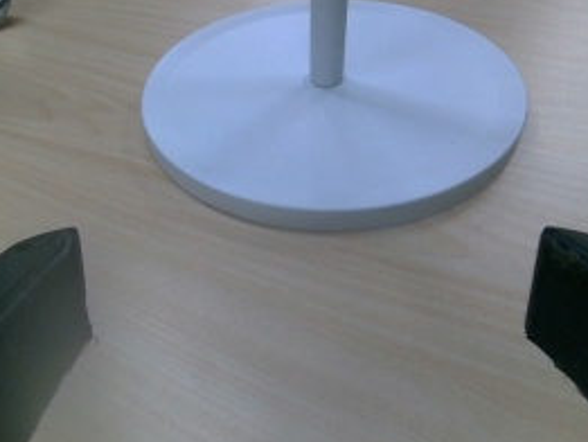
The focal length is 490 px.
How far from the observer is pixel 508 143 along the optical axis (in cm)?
23.0

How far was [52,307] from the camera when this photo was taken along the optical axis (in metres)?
0.074

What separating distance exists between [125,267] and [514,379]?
0.494ft

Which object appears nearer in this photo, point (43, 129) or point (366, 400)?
point (366, 400)

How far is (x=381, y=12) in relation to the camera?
32.7 centimetres

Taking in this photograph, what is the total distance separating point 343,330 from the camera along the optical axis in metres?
0.179

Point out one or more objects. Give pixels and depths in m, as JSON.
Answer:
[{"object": "white round-based stand", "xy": [334, 116], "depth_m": 0.251}]

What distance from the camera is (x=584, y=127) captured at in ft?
0.843

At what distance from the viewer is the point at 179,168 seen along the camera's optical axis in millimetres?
228

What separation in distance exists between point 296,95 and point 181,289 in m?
0.127

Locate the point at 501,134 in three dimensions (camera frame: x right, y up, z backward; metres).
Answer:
(0.096, 0.040, -0.234)

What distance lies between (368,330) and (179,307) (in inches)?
2.82

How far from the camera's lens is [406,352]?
6.80 inches

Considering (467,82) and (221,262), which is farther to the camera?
(467,82)

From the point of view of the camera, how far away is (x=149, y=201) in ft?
0.748

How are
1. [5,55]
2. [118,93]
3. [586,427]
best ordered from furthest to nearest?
[5,55]
[118,93]
[586,427]

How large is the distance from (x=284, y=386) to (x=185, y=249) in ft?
0.244

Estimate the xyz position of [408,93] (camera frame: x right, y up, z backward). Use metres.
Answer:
(0.060, 0.067, -0.262)
